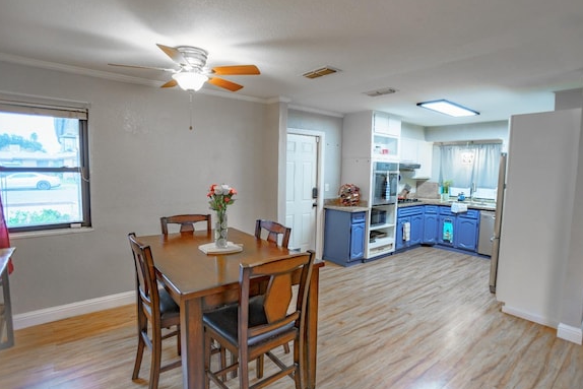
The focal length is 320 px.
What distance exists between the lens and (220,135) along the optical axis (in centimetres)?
404

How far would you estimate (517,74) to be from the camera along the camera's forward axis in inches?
114

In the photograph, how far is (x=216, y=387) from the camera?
2246 millimetres

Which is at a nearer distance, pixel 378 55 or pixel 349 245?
pixel 378 55

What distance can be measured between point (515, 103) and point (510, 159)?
4.30 feet

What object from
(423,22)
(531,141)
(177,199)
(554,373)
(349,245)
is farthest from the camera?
(349,245)

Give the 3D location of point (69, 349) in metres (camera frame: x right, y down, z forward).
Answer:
(-1.80, 1.27, 2.67)

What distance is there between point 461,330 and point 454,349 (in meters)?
0.39

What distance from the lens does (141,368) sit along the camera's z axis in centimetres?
243

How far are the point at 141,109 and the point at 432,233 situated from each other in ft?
17.2

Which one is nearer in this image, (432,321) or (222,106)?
(432,321)

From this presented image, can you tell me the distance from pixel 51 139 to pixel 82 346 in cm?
190

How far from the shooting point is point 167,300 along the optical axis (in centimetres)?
214

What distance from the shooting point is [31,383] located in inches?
89.2

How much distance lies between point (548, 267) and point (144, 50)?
13.6 ft

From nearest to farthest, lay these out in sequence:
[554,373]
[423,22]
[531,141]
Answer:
[423,22]
[554,373]
[531,141]

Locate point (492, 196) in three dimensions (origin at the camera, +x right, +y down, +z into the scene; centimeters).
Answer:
(371, 4, 579)

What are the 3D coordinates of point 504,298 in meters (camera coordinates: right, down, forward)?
(2.28, 1.11, 3.34)

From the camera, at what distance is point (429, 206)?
599cm

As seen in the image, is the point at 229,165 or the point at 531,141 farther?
the point at 229,165

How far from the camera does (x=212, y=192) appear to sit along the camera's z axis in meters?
2.27

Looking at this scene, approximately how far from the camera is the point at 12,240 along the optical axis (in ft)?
9.64

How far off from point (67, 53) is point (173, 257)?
1968 mm
